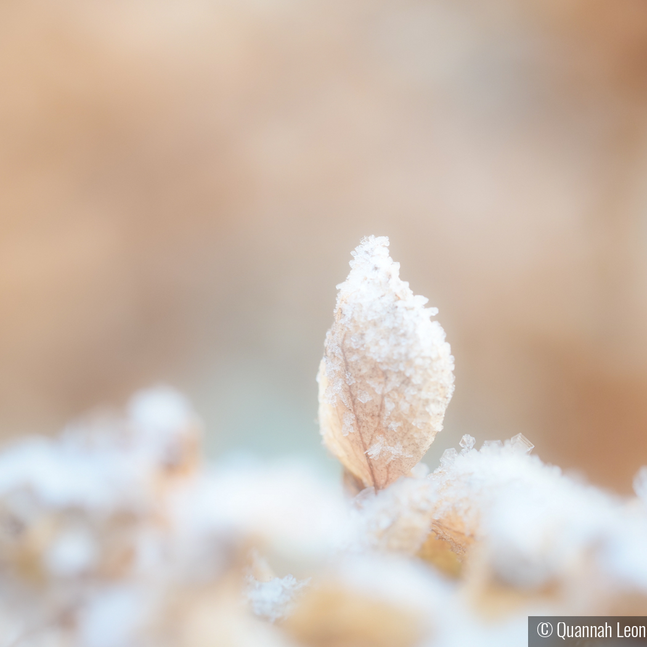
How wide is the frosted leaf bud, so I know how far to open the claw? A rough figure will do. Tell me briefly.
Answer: 1 centimetre
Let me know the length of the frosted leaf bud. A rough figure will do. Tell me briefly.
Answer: Approximately 2 centimetres.
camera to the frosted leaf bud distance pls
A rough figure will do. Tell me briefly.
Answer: Its depth is about 6 centimetres.
